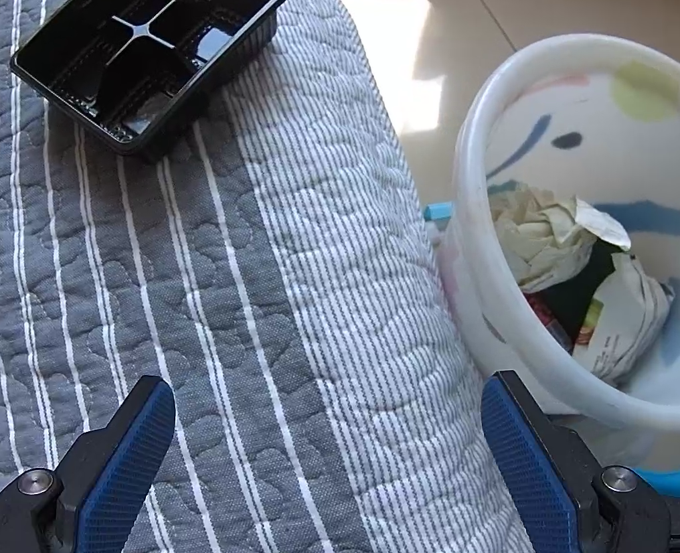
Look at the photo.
Give the depth of pixel (413,45) relative to the camera.
A. 234 cm
B. 116 cm
C. 474 cm
D. 57 cm
D. 57 cm
Looking at this photo, what's the depth of pixel (130,51)?
A. 19 cm
B. 38 cm
A. 19 cm
How far back from the lens is pixel (512,525)?
A. 17 cm
B. 10 cm
A. 17 cm
Along the viewing direction, how far away is pixel (573,479)?
A. 7 cm
B. 14 cm
A. 7 cm
Along the viewing direction, how far away is pixel (39,368)?
A. 37 cm
B. 17 cm
C. 4 cm
D. 8 cm
B. 17 cm
